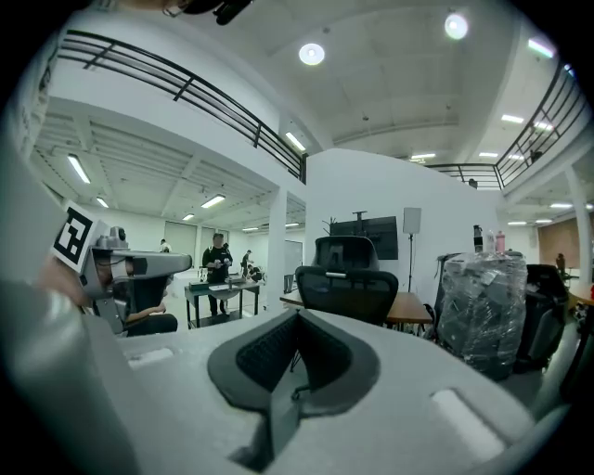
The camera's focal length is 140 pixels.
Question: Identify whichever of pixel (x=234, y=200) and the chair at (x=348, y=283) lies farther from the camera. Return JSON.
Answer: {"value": "pixel (x=234, y=200)"}

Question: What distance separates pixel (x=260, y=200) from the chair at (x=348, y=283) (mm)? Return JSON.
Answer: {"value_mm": 3353}

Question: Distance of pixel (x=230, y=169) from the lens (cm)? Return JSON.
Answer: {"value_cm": 192.4}

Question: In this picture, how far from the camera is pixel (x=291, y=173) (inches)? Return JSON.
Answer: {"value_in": 129.8}

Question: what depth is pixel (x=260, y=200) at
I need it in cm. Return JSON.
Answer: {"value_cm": 350.6}

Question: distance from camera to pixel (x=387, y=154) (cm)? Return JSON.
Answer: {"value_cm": 560.0}

